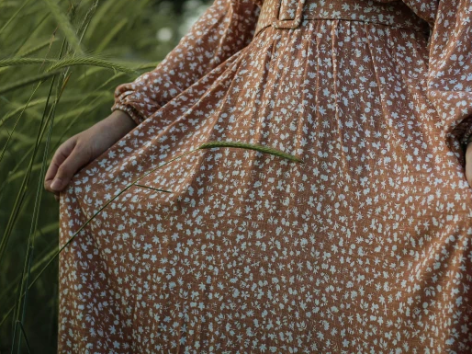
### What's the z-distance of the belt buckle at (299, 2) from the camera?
168 cm

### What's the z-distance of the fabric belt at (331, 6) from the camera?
167 cm

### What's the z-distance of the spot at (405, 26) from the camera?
165 cm

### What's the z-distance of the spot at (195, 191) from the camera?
163 cm

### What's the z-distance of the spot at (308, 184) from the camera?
156 cm

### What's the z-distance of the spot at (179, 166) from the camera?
167 cm

